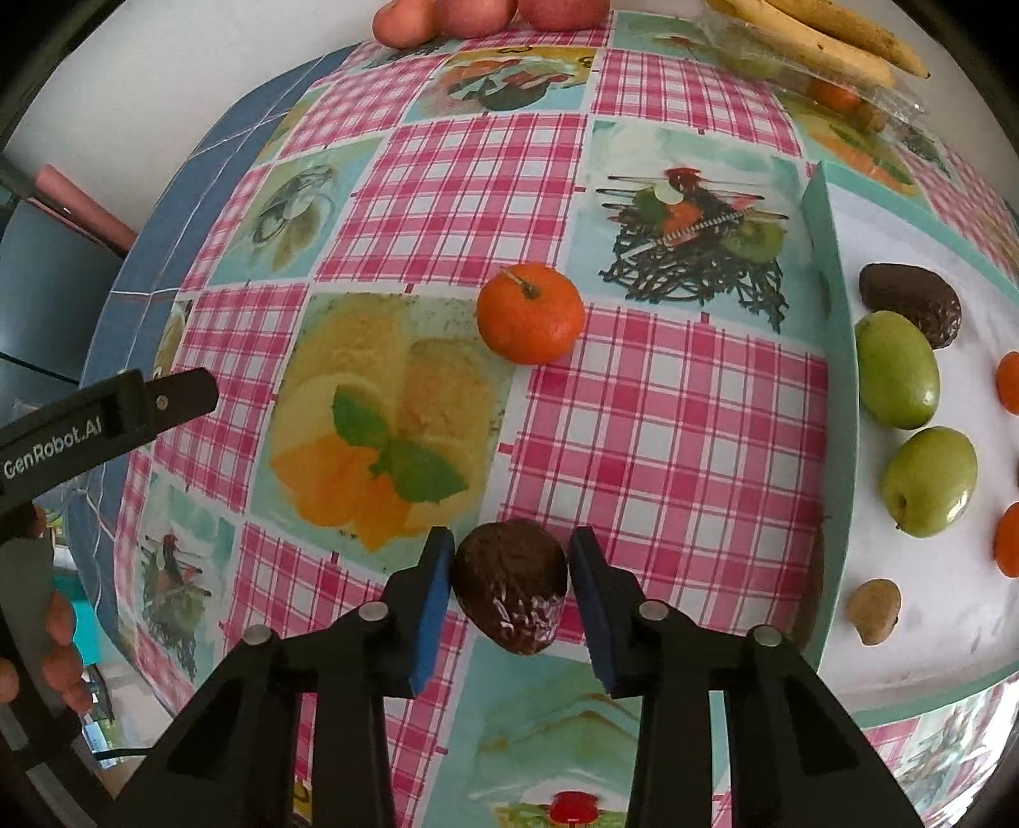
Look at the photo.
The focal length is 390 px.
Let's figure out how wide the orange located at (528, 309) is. 36 mm
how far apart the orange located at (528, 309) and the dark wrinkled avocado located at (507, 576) 81 mm
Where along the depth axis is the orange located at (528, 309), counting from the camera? 119 mm
